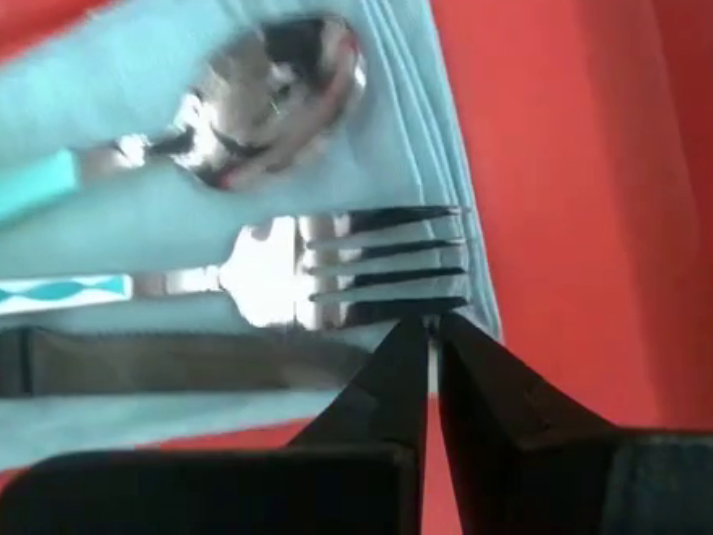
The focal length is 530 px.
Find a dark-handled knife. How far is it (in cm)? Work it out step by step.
Location: (34, 362)
Opposite edges: (108, 335), (110, 393)
Span in pixels = √((110 - 108)² + (393 - 335)²) = 58 px
True span ≈ 1.7 cm
Depth = focal length × true span / span in pixels = 530 × 1.7 / 58 = 15.5 cm
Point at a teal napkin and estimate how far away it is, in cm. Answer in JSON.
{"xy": [93, 88], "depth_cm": 14.5}
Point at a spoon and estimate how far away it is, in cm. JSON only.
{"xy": [279, 86], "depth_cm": 13.2}
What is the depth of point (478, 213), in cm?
12.4
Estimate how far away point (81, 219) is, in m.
0.147
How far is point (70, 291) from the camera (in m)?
0.147
